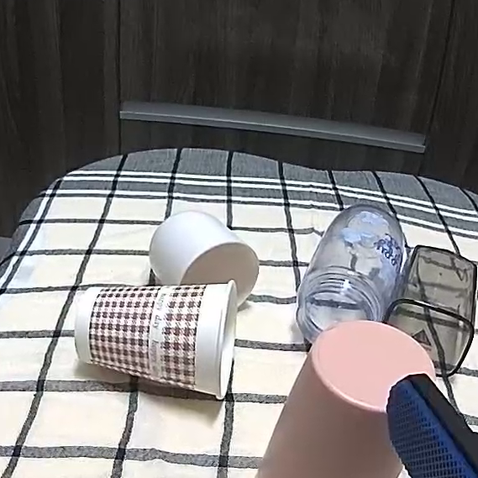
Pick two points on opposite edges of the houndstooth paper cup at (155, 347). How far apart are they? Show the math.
Physical size ≈ 5.8 cm
Endpoints: (155, 286), (155, 382)
Size in pixels = 382 - 286 = 96 px
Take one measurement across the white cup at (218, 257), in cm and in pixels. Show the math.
Physical size ≈ 8.1 cm
Endpoints: (152, 240), (258, 268)
Size in pixels = √((258 - 152)² + (268 - 240)²) = 110 px
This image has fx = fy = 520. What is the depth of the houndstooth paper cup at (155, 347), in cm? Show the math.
Depth = focal length × physical size / size in pixels = 520 × 5.8 / 96 = 31.4 cm
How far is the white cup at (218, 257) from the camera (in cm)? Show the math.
Depth = focal length × physical size / size in pixels = 520 × 8.1 / 110 = 38.3 cm
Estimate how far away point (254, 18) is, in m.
0.84
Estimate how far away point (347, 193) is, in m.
0.57
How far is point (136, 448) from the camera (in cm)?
28.4
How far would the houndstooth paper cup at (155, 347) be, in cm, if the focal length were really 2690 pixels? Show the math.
Depth = focal length × physical size / size in pixels = 2690 × 5.8 / 96 = 162.5 cm
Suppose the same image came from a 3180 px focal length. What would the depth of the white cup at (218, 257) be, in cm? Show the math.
Depth = focal length × physical size / size in pixels = 3180 × 8.1 / 110 = 234.2 cm
